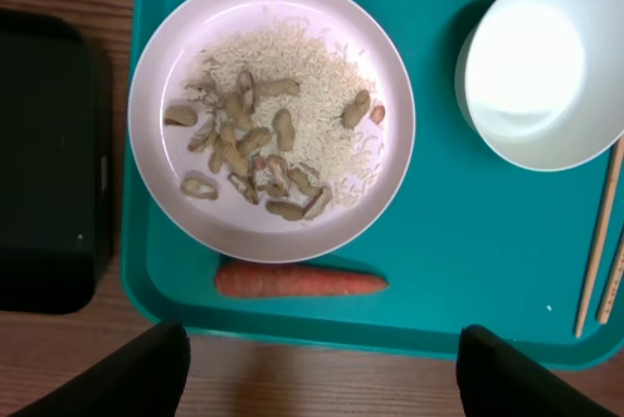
Question: Gripper tips nearest to the orange carrot at (245, 279) or the white bowl at (554, 68)?
A: the orange carrot
B: the white bowl
Answer: A: the orange carrot

